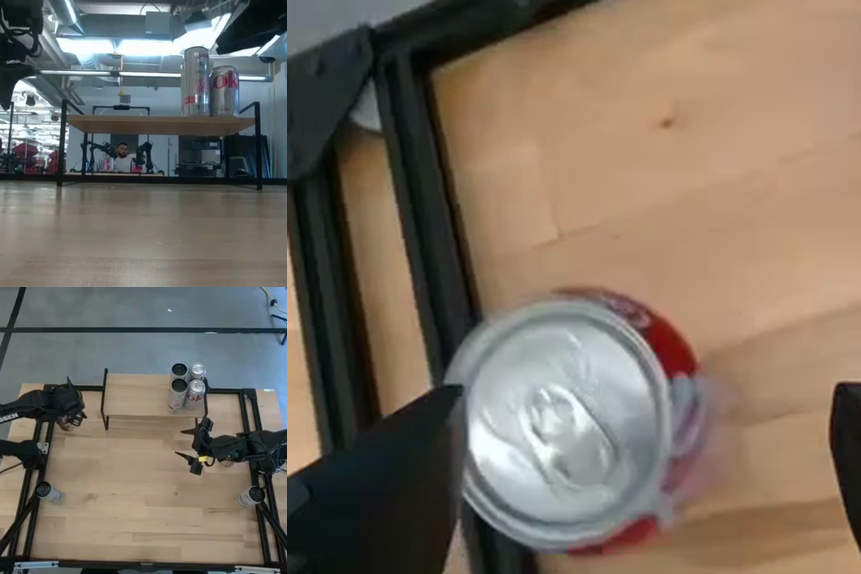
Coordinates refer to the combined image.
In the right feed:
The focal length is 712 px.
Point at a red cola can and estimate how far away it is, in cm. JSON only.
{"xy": [573, 426], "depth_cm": 16.5}
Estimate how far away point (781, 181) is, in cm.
28.6
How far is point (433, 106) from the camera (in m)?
0.33
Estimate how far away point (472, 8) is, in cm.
32.6
